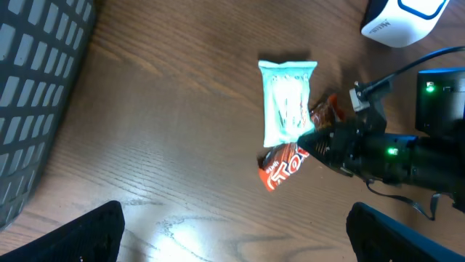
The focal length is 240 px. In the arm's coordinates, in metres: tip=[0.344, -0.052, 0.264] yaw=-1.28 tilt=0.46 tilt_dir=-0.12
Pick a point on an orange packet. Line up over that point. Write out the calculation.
Orange packet: pixel (280, 164)
Where the gripper would land: (197, 146)
Gap right in the image: about 0.126 m
Gap up in the image: about -0.026 m
Image right, in the arm's axes = (cos(yaw), sin(yaw)) = (cos(-1.28), sin(-1.28)) = (0.287, -0.958)
Image up, in the arm's axes = (-sin(yaw), cos(yaw)) = (0.958, 0.287)
Move = gap right * image right + gap up * image up = 0.126 * (0.287, -0.958) + (-0.026) * (0.958, 0.287) = (0.011, -0.128) m
Goal = tip + move = (0.344, -0.052) + (0.011, -0.128) = (0.355, -0.180) m
Length of the move = sqrt(0.011^2 + (-0.128)^2) = 0.128 m
Lined up before moving (within 0.02 m)? 0.128 >= 0.02, so no
